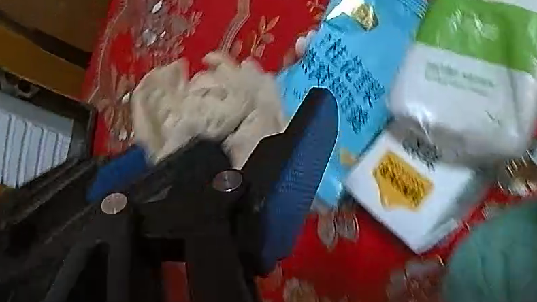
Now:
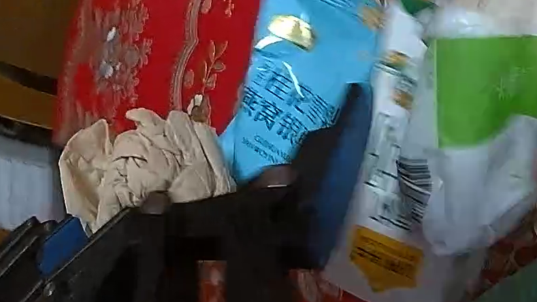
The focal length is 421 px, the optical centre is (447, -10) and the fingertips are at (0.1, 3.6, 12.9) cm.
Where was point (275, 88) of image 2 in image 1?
[332, 56]
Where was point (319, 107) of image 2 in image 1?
[365, 79]
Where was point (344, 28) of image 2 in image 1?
[396, 13]
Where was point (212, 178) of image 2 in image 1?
[276, 119]
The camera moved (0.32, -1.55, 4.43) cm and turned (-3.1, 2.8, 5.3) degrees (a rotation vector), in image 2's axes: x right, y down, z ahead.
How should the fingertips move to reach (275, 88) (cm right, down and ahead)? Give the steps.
In image 1: (332, 56)
Lens distortion: too large to triangulate
Estimated depth ~ 16.8 cm
Right of the camera ~ -7.5 cm
Down from the camera ~ 4.3 cm
Offset = (right, down, depth) - fingertips = (-7.5, 4.3, 16.8) - (0.1, 3.6, 12.9) = (-7.6, 0.7, 3.9) cm
Between the fingers? no
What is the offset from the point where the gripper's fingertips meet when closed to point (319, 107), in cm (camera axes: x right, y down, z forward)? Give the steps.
In image 1: (365, 79)
Lens distortion: too large to triangulate
Estimated depth ~ 16.2 cm
Right of the camera ~ -5.2 cm
Down from the camera ~ 4.8 cm
Offset = (right, down, depth) - fingertips = (-5.2, 4.8, 16.2) - (0.1, 3.6, 12.9) = (-5.3, 1.2, 3.3) cm
Between the fingers? no
